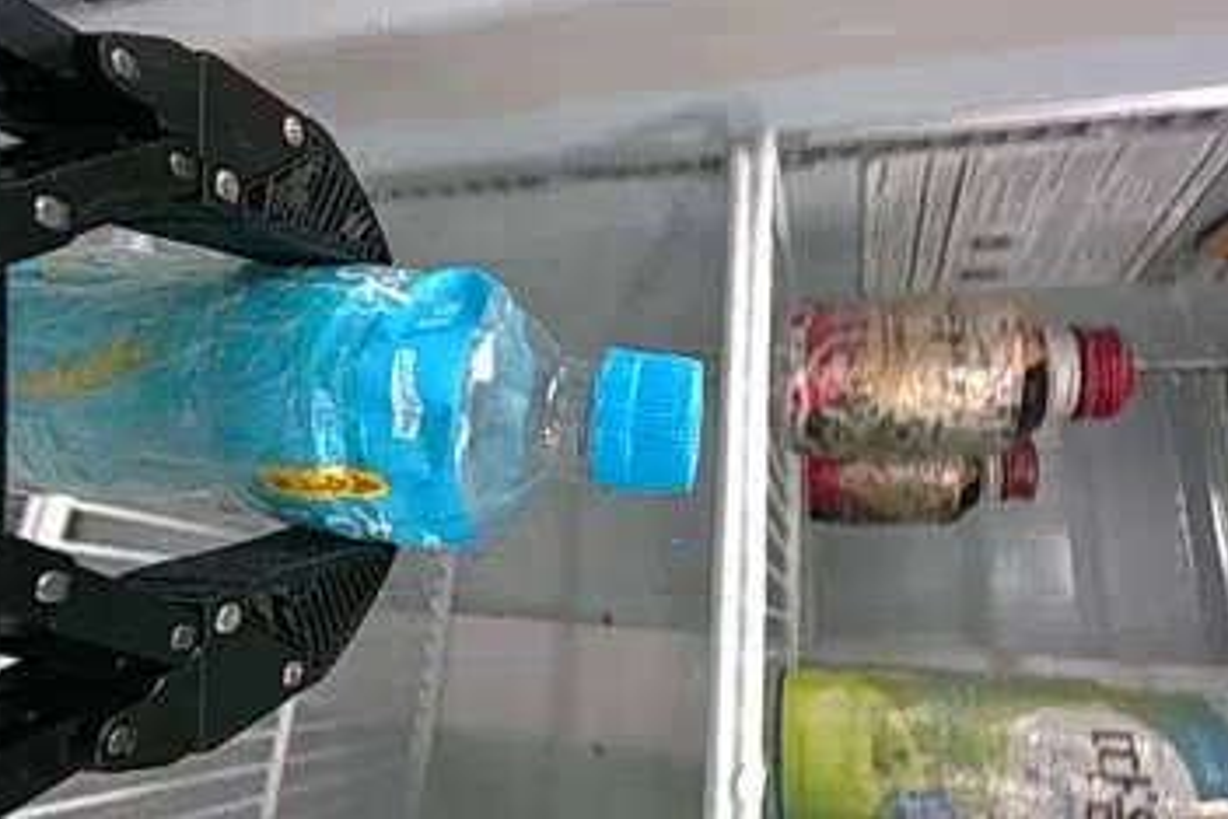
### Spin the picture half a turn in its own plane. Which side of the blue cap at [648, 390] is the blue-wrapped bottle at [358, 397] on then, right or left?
Right

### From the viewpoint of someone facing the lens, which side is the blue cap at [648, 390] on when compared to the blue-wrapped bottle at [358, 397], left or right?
Left

